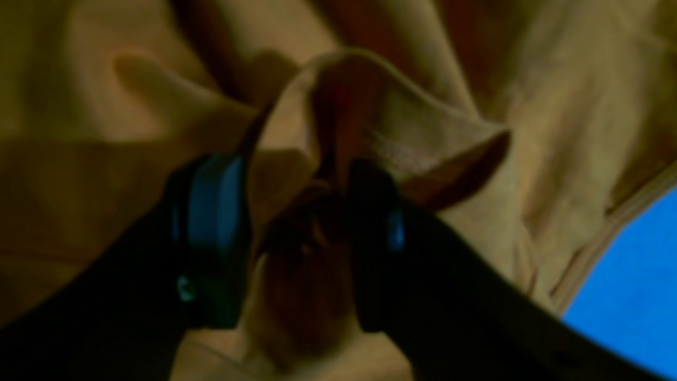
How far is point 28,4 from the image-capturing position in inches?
3.56

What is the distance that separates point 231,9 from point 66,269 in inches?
3.22

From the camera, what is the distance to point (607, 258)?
0.557 ft

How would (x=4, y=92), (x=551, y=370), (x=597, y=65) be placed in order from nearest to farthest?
(x=551, y=370)
(x=4, y=92)
(x=597, y=65)

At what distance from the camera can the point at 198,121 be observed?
106 mm

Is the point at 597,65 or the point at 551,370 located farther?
the point at 597,65

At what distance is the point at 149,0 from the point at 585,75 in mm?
136

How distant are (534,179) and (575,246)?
30 mm

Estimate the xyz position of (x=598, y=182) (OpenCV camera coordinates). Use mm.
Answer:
(88, -3, 148)

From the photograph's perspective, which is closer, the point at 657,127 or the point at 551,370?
the point at 551,370

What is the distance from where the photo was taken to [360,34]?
11.7cm

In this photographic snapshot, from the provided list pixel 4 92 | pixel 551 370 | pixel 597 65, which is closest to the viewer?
pixel 551 370

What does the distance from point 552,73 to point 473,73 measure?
0.084 feet

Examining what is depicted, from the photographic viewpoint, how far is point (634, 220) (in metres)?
0.171

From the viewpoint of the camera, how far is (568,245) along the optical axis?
0.147 meters

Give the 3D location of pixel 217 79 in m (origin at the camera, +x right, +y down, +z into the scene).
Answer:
(-0.033, -0.030, 0.109)

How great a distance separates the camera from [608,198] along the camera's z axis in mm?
150

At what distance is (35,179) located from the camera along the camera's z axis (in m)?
0.095

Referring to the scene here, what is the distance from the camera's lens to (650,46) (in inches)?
6.01

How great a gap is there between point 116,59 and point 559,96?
13.4cm

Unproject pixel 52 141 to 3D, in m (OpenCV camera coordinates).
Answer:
(-0.072, -0.013, 0.094)

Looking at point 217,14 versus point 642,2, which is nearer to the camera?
point 217,14

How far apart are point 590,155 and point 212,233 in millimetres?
130
